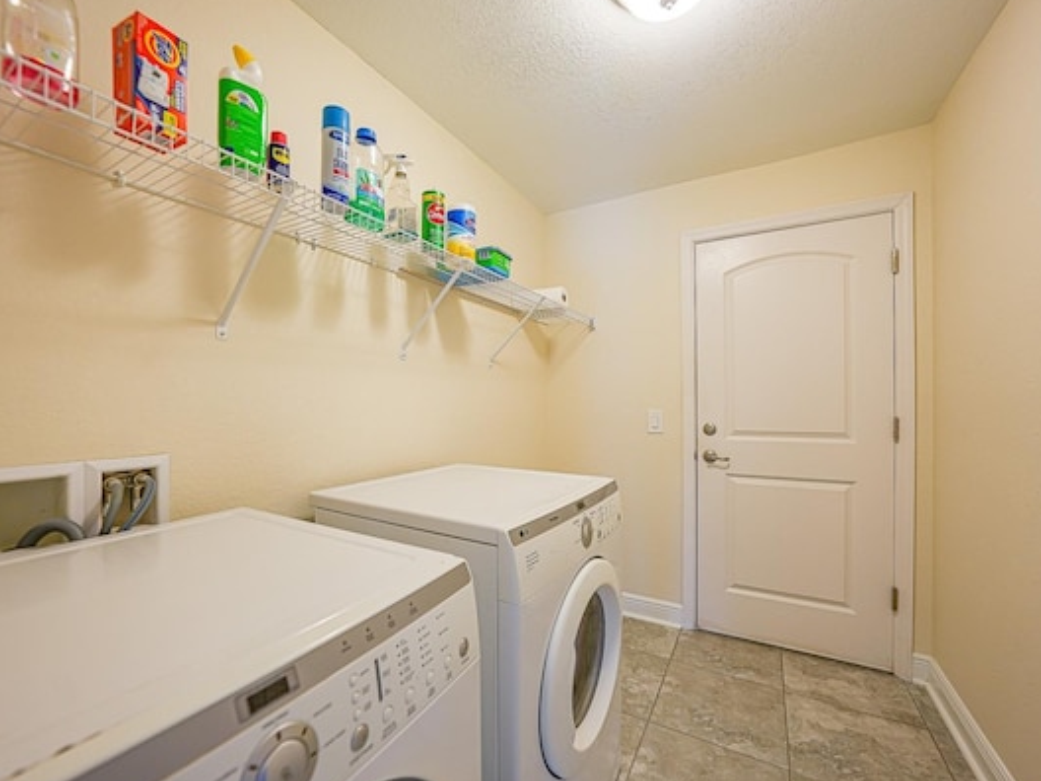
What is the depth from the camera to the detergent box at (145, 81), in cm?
82.3
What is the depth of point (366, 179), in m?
1.16
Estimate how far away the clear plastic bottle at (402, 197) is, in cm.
139.6
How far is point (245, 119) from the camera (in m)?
0.90
